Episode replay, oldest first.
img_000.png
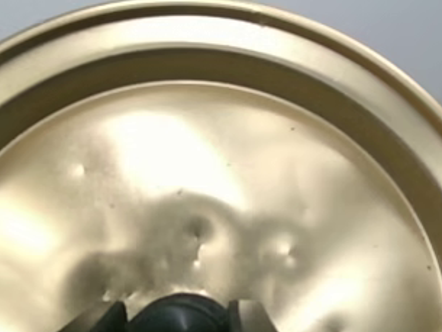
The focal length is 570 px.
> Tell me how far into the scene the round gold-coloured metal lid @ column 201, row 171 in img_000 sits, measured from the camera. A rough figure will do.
0.15 m.
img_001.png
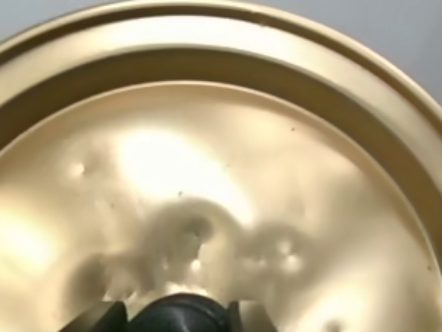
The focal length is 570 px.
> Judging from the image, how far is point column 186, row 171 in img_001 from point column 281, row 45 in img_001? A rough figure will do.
0.04 m.
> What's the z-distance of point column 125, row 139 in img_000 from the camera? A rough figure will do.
0.15 m.
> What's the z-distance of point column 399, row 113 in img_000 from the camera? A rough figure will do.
0.14 m.
